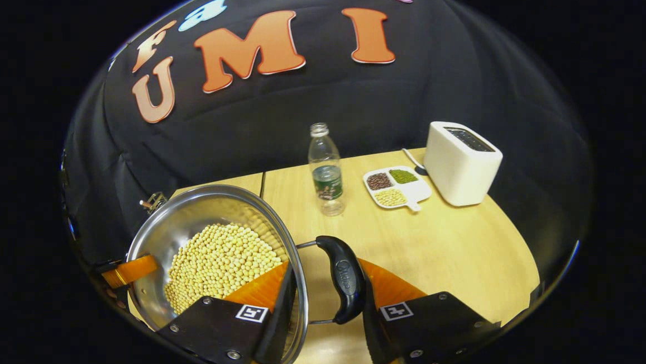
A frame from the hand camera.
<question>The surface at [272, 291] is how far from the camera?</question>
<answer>9.1 centimeters</answer>
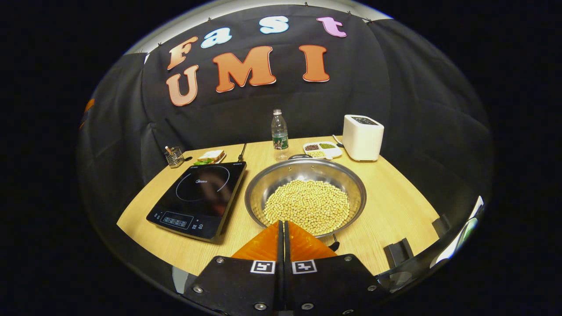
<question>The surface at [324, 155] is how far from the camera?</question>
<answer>55.7 centimeters</answer>
